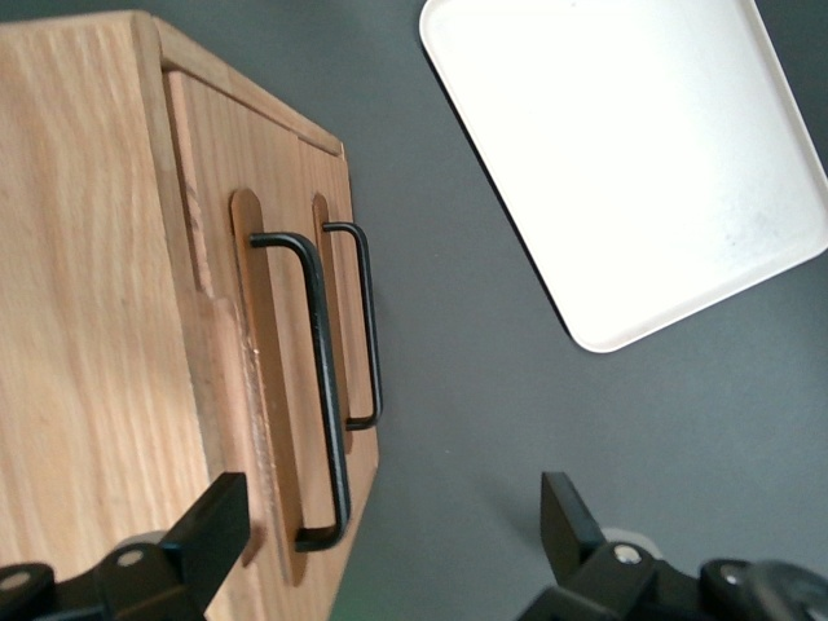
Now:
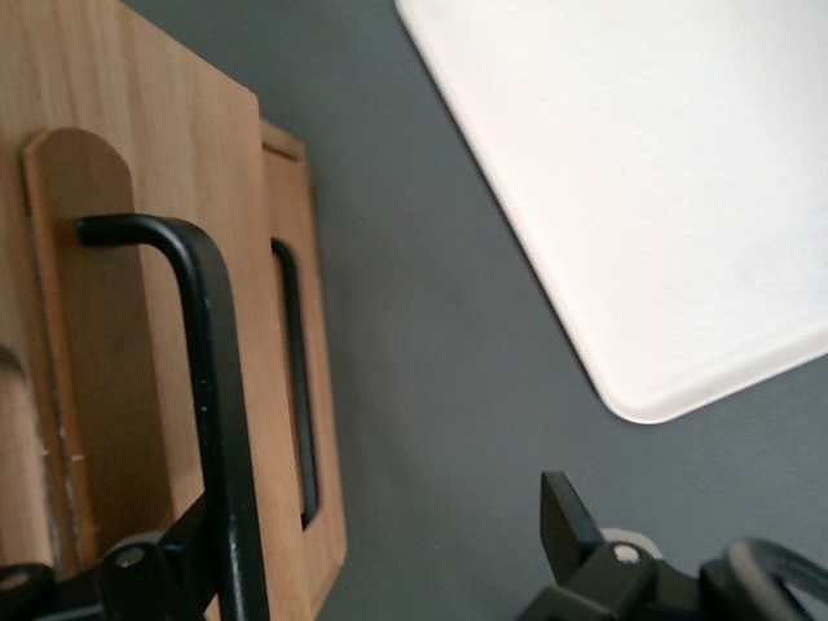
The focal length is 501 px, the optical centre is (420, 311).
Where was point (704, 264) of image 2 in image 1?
[643, 236]
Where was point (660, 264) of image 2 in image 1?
[613, 236]
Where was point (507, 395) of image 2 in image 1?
[502, 334]
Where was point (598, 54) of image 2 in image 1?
[570, 80]
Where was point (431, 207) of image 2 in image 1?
[445, 194]
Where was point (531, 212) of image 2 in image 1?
[520, 198]
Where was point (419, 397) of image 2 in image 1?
[435, 338]
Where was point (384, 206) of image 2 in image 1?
[409, 192]
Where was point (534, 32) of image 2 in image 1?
[523, 62]
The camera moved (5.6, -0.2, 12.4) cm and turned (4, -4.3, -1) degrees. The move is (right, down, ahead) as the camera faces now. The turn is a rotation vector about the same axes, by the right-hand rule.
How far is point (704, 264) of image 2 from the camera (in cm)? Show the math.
Match in image 1: (643, 236)
Lens distortion: small
With the camera's turn undone = (643, 236) rotated by (-4, 4.3, 1) degrees = (689, 274)
Shift in x = 689 - 704 = -15 px
Pixels from centre = 689 - 420 = 269 px
Depth = (focal length * move right - pixels from centre * move ahead) / shift = (501 * 5.6 - 269 * 12.4) / (-15) = (2805.6 - 3335.6) / (-15) = -530 / (-15) = 35.3 cm
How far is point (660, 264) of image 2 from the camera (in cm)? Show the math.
Match in image 1: (613, 236)
Lens distortion: small
With the camera's turn undone = (613, 236) rotated by (-4, 4.3, 1) degrees = (657, 273)
Shift in y = 273 - 264 = 9 px, too small to triangulate
Depth by eye: about 35.8 cm
